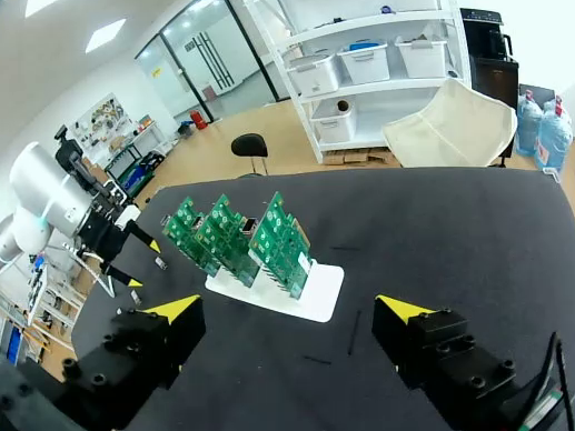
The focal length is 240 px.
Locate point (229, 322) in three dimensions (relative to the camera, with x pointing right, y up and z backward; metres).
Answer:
(-0.086, -0.158, -0.314)

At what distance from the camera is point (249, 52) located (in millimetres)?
2847

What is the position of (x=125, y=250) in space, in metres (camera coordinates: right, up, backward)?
(-0.515, -0.109, -0.608)

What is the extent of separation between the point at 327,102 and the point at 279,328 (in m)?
1.659

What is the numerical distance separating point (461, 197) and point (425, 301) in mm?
182

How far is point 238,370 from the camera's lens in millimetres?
255

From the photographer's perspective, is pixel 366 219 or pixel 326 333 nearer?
pixel 326 333

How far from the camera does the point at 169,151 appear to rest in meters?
3.933

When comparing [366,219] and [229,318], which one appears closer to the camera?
[229,318]

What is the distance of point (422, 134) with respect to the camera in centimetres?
96.7

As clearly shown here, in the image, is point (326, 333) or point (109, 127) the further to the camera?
point (109, 127)

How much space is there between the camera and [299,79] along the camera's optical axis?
4.165 feet

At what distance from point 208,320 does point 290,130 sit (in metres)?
2.367

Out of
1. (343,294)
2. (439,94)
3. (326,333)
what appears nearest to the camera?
(326,333)

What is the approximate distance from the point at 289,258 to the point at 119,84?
15.617 ft

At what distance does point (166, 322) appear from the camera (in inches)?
2.76

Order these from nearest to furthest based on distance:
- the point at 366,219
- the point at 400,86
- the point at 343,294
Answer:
1. the point at 343,294
2. the point at 366,219
3. the point at 400,86

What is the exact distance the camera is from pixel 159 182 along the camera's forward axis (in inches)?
118.82

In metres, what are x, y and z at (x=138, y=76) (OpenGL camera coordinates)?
(-2.928, 2.711, -3.276)

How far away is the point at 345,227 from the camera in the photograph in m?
0.351

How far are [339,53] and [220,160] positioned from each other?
6.063ft

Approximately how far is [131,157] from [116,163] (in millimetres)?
335

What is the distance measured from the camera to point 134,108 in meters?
3.325
